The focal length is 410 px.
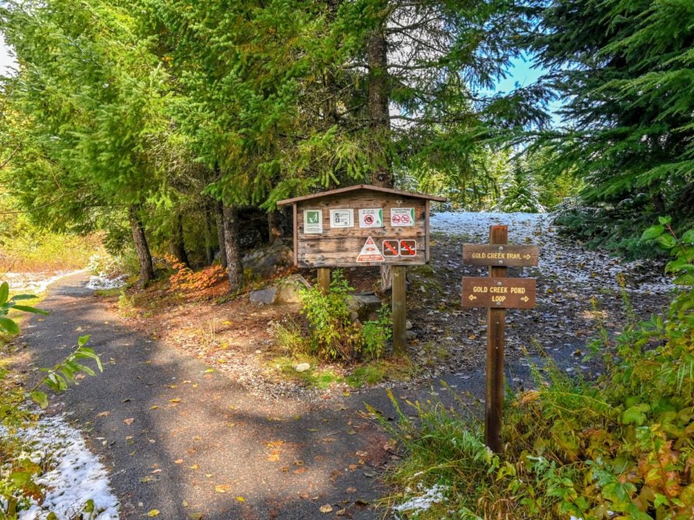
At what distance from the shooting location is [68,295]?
49.0ft

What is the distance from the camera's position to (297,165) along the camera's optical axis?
727cm

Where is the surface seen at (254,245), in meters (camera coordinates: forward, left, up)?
(13.50, 3.08, 0.48)

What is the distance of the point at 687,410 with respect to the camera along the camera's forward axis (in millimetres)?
2692

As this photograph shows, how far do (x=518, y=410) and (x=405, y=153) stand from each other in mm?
5654

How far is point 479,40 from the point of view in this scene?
7.06 m

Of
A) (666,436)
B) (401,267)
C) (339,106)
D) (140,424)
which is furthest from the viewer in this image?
(339,106)

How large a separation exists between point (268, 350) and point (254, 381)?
96 cm

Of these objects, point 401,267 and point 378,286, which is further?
point 378,286

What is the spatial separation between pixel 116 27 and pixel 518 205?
51.7 ft

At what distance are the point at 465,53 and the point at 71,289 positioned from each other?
17.4 metres

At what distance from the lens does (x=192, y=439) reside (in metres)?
4.45

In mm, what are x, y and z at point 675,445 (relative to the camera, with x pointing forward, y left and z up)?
(2717, -2182, -1235)

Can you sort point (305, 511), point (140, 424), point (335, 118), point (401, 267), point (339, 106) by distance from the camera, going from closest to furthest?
point (305, 511)
point (140, 424)
point (401, 267)
point (335, 118)
point (339, 106)

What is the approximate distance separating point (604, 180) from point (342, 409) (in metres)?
6.90

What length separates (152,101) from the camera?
7.59 metres

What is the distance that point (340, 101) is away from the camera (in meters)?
8.99

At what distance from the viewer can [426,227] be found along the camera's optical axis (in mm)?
6368

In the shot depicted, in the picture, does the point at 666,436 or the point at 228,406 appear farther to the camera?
the point at 228,406

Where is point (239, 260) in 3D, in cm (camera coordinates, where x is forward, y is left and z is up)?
(1110, 293, -2)

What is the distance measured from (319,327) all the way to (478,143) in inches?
162

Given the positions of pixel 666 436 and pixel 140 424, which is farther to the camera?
pixel 140 424

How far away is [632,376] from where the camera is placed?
3.24 meters
